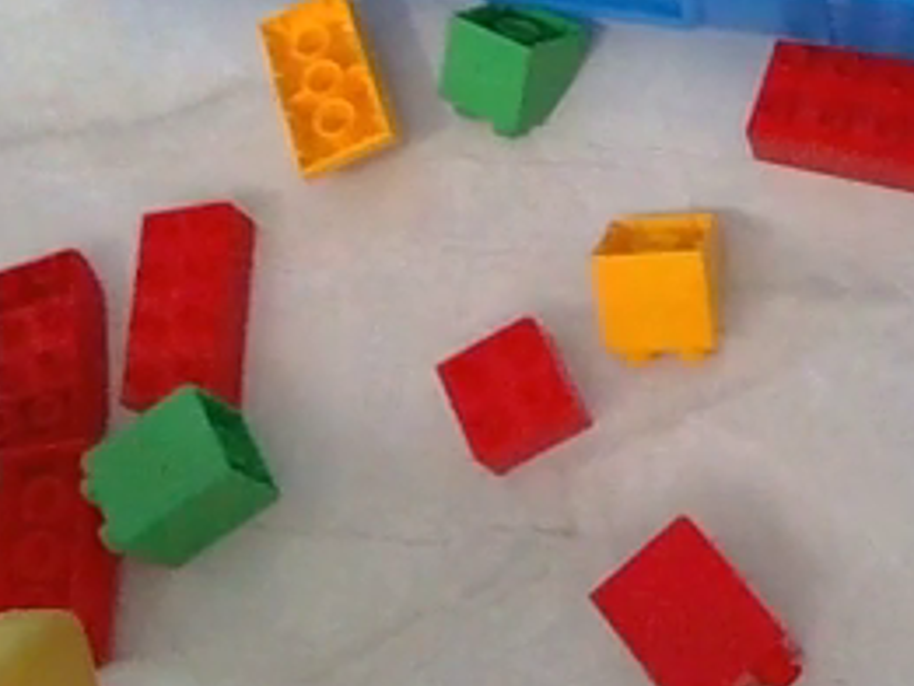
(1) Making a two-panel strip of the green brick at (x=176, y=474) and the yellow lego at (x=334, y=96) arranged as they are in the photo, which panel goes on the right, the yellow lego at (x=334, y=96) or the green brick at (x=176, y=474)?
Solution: the yellow lego
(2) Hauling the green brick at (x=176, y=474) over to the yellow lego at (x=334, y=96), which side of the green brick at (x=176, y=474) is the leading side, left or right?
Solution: right
